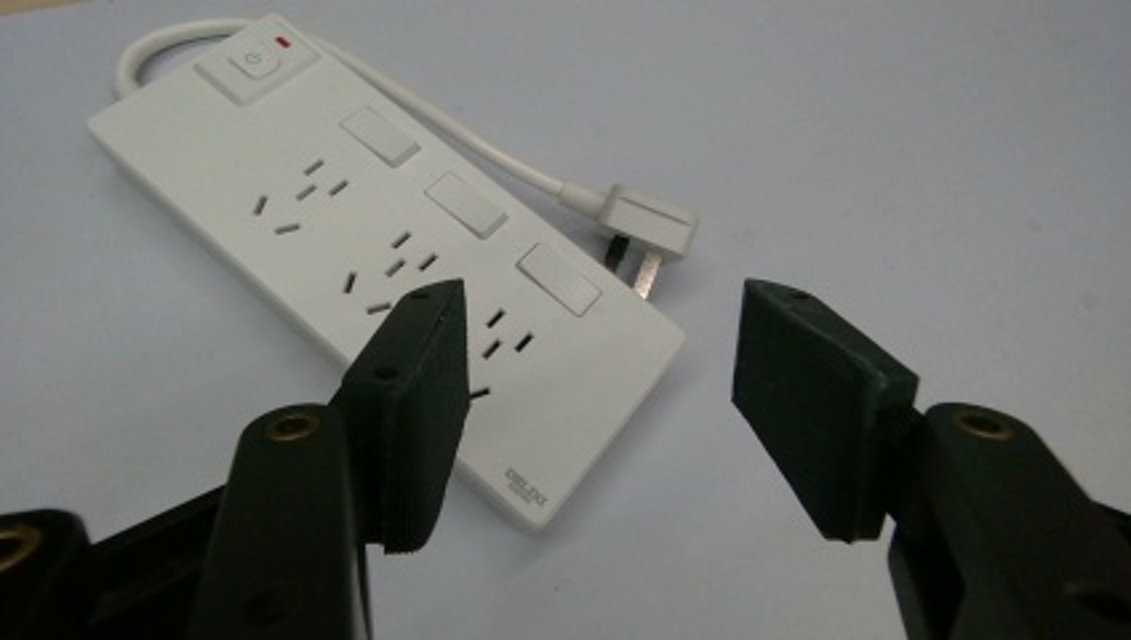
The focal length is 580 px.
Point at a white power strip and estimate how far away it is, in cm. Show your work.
Location: (334, 225)
Opposite edges: (310, 331), (455, 152)
Apparent size = √((455 − 310)² + (331 − 152)²) = 230 px
Physical size ≈ 8.6 cm
Depth = focal length × physical size ÷ apparent size = 580 × 8.6 ÷ 230 = 21.7 cm
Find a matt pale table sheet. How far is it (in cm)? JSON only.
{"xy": [868, 134], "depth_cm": 29.5}
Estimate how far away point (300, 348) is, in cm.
21.0
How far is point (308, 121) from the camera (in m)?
0.220
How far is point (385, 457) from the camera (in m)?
0.074
